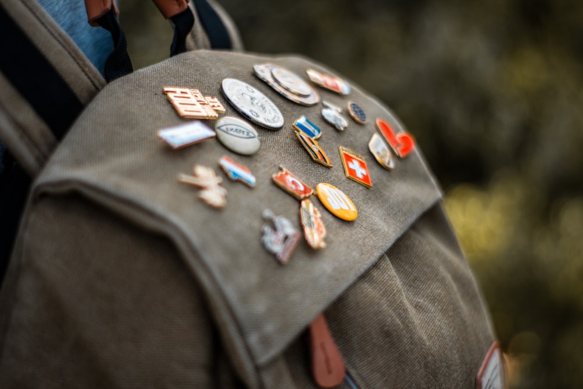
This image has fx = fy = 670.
Which is the closer of the two, the enamel pin near column 287, row 84 or the oval white pin near column 237, row 135? Answer in JSON. -> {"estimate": "oval white pin"}
Please tell me the depth of the round white pin near column 252, row 104 as seen from the camera. Answer in centimeters. Answer in JSON. -> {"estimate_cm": 33.7}
Which one is closer to the lens, point column 424, row 298 or the white rectangular pin near column 186, row 134, in this image? Answer in JSON. -> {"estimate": "white rectangular pin near column 186, row 134"}
Quick one: the red logo pin near column 291, row 184 or point column 208, row 249, which is farther out from the camera? Answer in JSON. -> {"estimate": "red logo pin near column 291, row 184"}
How far is the gold-colored pin near column 193, row 103 from where the picture was taken (centimeters)? Answer in JSON. -> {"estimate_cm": 31.1}
Looking at this photo, what's the depth of point column 127, row 83 (centimeters)? Answer in JSON. -> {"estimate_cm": 31.0}
Would point column 77, row 198 be more than 10 cm from the camera in this shot? Answer in JSON. -> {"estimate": true}
